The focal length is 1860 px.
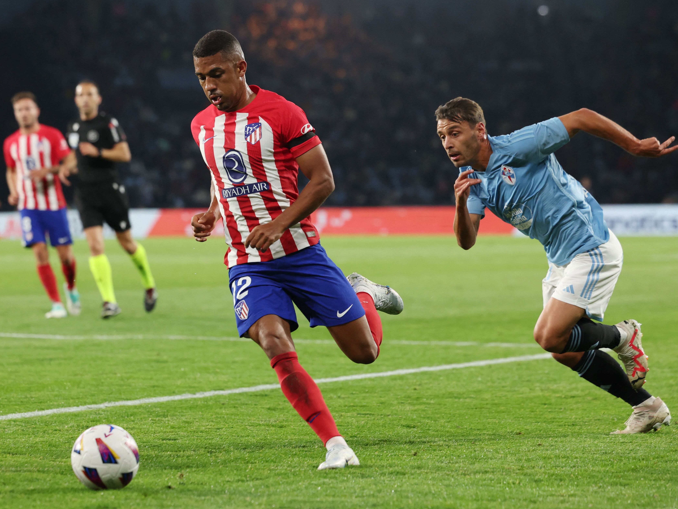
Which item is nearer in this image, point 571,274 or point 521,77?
point 571,274

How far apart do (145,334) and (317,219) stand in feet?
127

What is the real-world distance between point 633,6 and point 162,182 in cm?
2066

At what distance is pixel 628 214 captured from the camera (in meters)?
53.8

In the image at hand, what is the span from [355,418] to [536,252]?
30.0m

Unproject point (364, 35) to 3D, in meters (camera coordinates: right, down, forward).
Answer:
(0.94, -7.97, 67.67)

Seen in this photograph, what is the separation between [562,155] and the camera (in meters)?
59.9

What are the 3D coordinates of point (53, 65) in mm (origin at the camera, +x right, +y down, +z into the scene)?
(-9721, -6419, 63236)

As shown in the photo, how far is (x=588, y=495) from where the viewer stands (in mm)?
6509

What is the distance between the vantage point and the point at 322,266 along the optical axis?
829 cm

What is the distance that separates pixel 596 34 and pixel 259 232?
195 feet

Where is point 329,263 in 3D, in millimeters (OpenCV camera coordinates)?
(-42, 39, 8422)

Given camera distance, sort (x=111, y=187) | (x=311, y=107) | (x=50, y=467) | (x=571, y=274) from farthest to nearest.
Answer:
1. (x=311, y=107)
2. (x=111, y=187)
3. (x=571, y=274)
4. (x=50, y=467)

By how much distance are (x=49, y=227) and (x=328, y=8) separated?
53.5 meters

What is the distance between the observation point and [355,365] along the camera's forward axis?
1326cm

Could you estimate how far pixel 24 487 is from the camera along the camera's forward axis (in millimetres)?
6764

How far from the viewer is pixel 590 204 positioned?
982 centimetres

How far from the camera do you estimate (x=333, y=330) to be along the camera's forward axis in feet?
27.6

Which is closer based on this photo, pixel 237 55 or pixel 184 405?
pixel 237 55

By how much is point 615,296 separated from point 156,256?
18.2 metres

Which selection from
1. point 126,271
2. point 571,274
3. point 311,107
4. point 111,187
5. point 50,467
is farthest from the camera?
point 311,107

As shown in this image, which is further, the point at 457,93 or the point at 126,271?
the point at 457,93

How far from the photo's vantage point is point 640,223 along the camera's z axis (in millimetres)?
53682
